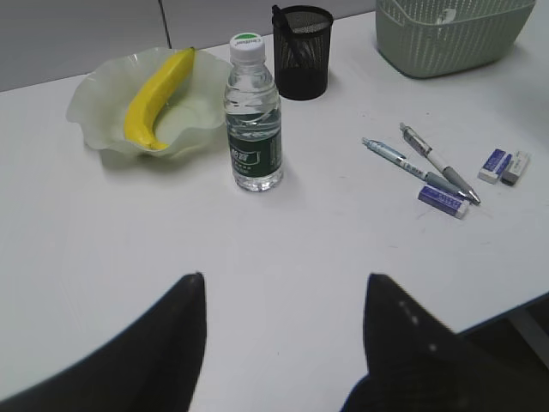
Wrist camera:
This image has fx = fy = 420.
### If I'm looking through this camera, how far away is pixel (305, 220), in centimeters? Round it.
45 cm.

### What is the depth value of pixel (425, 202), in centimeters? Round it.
47 cm.

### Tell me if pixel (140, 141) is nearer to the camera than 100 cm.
Yes.

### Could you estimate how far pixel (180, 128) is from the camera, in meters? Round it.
0.56 m.

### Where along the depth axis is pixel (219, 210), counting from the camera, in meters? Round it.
0.47 m.

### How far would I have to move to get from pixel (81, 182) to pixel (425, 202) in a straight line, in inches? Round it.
16 in.

